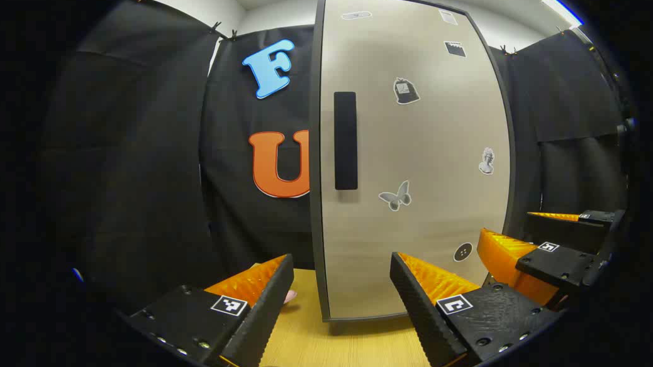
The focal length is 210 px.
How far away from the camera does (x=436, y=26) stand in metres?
0.238

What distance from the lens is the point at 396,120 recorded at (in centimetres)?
27.1

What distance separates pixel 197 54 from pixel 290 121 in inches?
22.60

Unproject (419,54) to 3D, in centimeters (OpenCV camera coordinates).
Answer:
(15.7, -25.2, 25.2)

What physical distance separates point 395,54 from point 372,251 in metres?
0.372

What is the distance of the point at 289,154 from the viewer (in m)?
0.751

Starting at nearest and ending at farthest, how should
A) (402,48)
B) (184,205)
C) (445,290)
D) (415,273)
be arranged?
1. (445,290)
2. (415,273)
3. (402,48)
4. (184,205)

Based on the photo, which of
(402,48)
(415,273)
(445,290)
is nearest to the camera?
(445,290)

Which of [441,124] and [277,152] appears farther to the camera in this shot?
[277,152]

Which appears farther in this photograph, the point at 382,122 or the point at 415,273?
the point at 382,122

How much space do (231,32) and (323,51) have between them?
0.893m

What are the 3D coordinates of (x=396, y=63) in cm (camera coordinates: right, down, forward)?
(10.9, -22.2, 25.8)

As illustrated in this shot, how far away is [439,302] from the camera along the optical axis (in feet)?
0.210

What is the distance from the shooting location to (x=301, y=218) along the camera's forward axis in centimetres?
78.0

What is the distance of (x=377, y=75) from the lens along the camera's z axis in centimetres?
26.3

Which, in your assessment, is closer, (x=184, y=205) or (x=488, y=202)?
(x=488, y=202)

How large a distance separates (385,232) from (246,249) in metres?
0.731

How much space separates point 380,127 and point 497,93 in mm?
279

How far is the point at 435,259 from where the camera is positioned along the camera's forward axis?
296 mm

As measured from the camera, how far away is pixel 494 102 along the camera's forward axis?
0.252m

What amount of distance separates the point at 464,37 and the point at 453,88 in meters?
0.184

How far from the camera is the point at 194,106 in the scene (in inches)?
25.27

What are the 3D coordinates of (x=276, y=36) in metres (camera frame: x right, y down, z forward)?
(-0.266, -0.781, 0.688)
